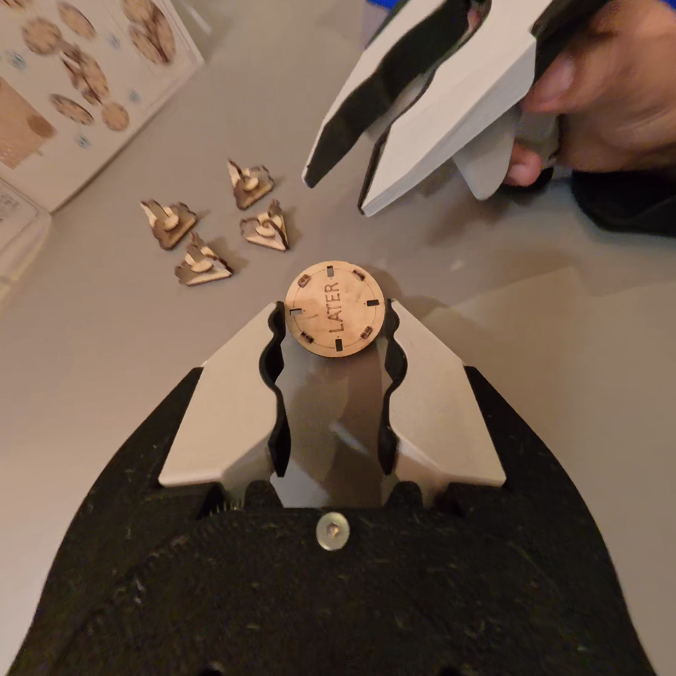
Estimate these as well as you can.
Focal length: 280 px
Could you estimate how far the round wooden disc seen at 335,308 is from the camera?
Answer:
0.149 metres, roughly.
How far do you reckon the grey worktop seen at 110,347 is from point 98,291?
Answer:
roughly 0.040 metres
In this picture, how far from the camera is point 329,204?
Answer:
0.199 metres.
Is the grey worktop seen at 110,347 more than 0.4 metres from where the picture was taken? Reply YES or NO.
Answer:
NO
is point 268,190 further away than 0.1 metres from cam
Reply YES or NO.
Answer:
YES
